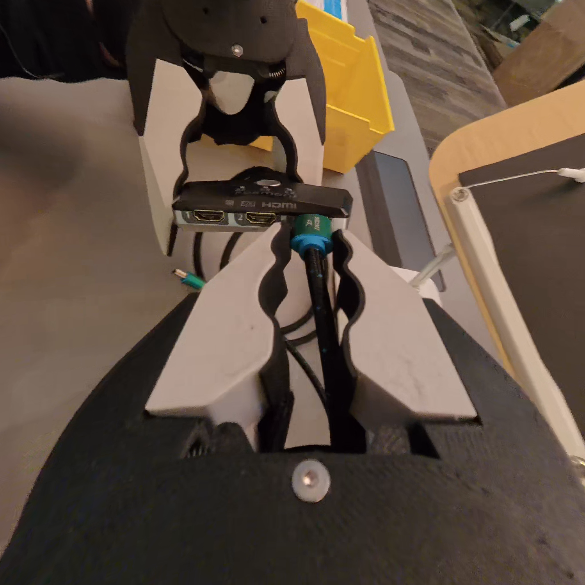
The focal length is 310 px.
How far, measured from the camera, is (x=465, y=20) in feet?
10.33

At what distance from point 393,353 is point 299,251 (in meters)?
0.07

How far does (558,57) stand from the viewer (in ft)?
7.29

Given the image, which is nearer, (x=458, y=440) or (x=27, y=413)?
(x=458, y=440)

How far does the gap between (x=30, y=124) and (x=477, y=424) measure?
0.43m

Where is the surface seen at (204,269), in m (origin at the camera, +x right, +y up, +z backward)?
(-0.089, 0.026, -0.329)

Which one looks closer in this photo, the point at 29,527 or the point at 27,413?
the point at 29,527

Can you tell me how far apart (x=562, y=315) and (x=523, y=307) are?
0.02 metres

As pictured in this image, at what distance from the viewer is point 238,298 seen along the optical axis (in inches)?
3.70

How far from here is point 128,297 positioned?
0.29 meters

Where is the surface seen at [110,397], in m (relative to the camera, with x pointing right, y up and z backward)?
(-0.037, -0.021, -0.070)

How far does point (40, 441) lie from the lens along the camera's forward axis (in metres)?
0.24

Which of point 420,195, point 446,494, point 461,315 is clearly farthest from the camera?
point 420,195

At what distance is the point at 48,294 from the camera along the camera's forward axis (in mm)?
272

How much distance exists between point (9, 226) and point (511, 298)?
40.2 cm

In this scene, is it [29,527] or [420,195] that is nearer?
[29,527]

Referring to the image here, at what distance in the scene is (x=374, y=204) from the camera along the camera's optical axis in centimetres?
46.4

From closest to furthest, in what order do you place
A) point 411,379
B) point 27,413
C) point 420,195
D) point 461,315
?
point 411,379 → point 27,413 → point 461,315 → point 420,195

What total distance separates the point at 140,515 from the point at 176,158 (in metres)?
0.17

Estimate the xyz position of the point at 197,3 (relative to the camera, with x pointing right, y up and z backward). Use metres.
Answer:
(-0.049, 0.150, -0.152)

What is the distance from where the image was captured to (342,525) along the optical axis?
0.157 ft

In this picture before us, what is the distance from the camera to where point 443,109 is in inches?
85.02

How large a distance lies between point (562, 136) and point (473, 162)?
0.220 ft
